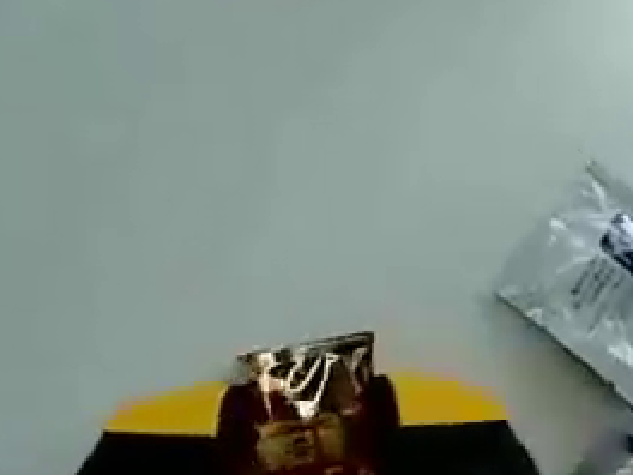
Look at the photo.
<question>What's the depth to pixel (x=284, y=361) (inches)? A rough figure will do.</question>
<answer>5</answer>
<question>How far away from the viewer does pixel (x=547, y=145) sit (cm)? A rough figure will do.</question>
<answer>16</answer>
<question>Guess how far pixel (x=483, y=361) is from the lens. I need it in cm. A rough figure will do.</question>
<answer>13</answer>
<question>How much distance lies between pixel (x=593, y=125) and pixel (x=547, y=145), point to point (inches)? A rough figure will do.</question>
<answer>1</answer>
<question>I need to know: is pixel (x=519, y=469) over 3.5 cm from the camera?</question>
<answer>yes</answer>
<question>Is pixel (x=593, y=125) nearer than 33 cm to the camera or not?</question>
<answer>yes</answer>
